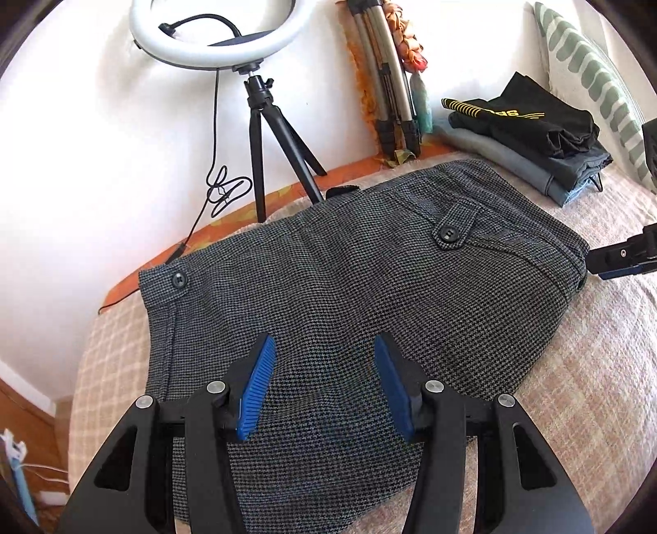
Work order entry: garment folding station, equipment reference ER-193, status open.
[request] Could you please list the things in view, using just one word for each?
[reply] Shorts, tripod, light, clothes, gripper, cable, pillow
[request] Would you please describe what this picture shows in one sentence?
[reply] A dark checked garment with buttoned tabs lies spread out on a pale checked cloth in front of black gripper jaws with blue pads, with a ring light on a tripod and a stack of folded clothes behind it.
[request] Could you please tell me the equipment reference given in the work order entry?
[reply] ER-193
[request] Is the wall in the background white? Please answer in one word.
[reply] Yes
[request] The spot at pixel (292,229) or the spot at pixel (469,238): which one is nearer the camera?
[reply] the spot at pixel (469,238)
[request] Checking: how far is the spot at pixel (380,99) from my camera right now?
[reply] 319 mm
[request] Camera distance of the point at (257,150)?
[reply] 288 mm
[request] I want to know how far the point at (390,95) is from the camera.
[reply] 301 mm
